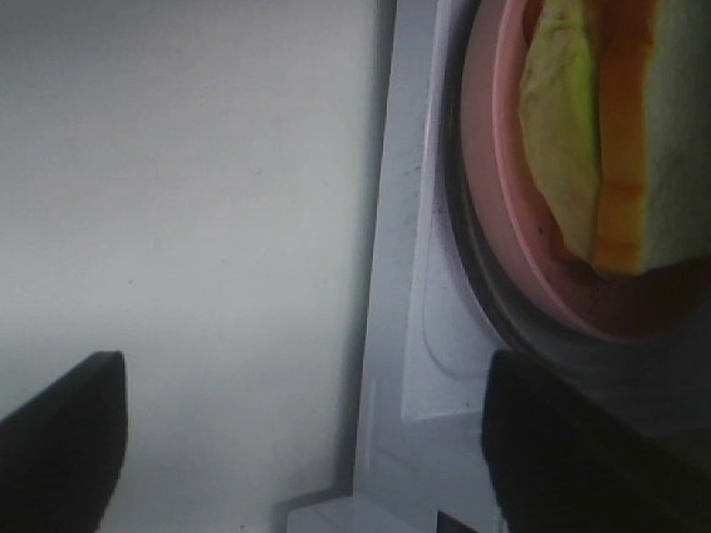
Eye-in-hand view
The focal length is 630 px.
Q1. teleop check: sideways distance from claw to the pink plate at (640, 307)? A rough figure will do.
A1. 17 centimetres right

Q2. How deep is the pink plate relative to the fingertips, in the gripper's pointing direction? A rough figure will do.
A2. around 18 centimetres

